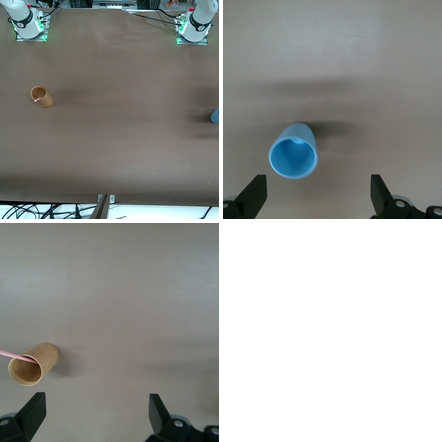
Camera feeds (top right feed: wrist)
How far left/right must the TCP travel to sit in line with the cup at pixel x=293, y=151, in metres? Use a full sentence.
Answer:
The side offset from the fingertips to the cup at pixel x=293, y=151 works out to 0.068 m to the left.
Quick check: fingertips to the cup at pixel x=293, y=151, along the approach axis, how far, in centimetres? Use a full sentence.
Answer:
The gripper's remaining advance to be level with the cup at pixel x=293, y=151 is 20.7 cm.
